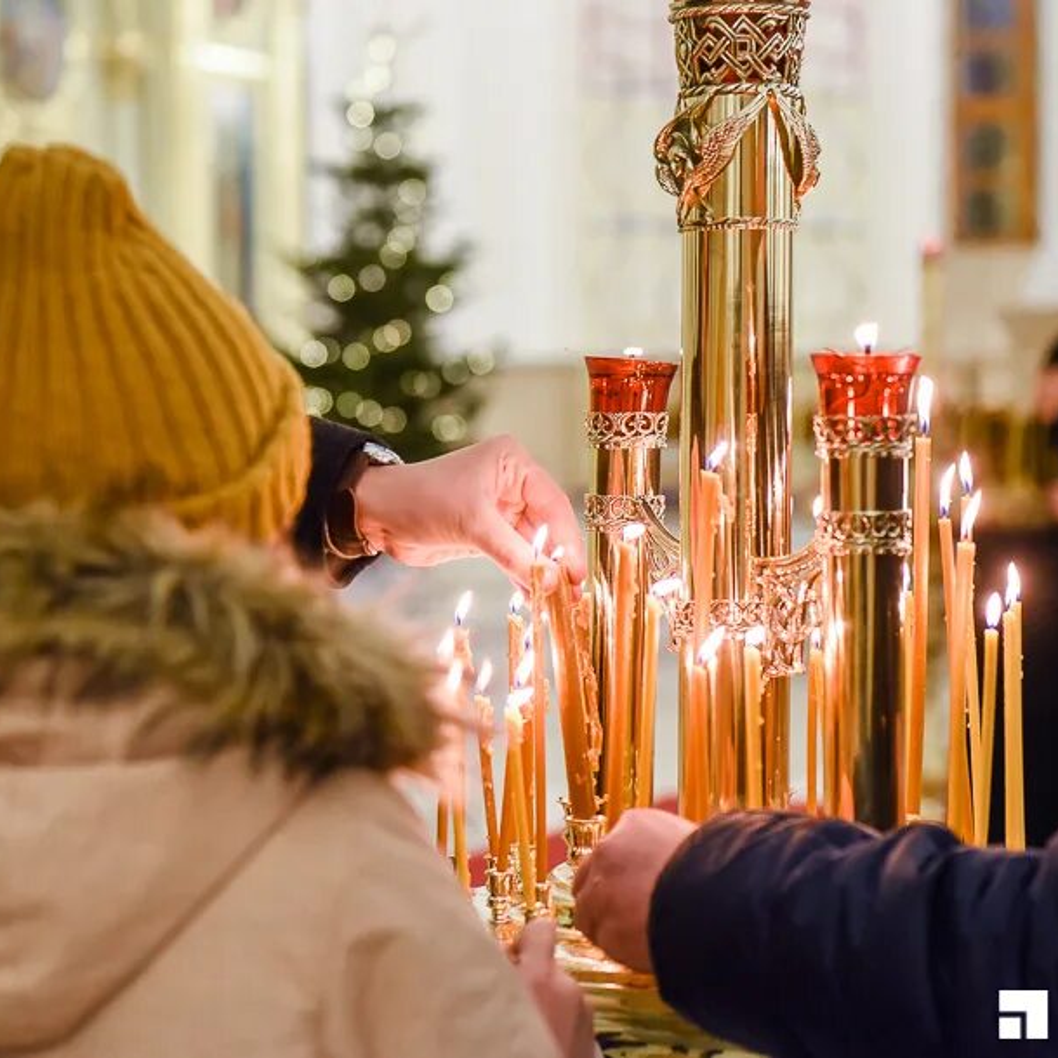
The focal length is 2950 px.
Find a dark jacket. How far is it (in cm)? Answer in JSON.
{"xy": [994, 912], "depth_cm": 172.4}
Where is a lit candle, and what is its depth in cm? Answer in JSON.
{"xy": [919, 598], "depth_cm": 194.8}
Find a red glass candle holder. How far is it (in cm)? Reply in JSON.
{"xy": [864, 383], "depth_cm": 184.2}
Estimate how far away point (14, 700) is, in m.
1.606
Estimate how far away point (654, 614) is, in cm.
201.5
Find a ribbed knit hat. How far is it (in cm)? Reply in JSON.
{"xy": [99, 362], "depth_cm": 163.6}
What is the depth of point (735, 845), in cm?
180.0
